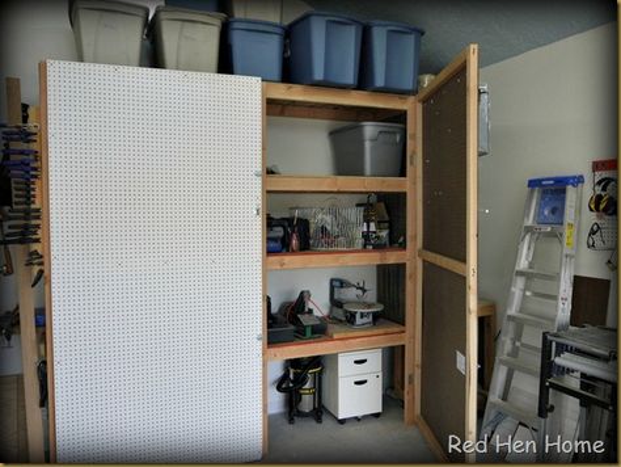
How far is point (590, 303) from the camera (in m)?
2.328
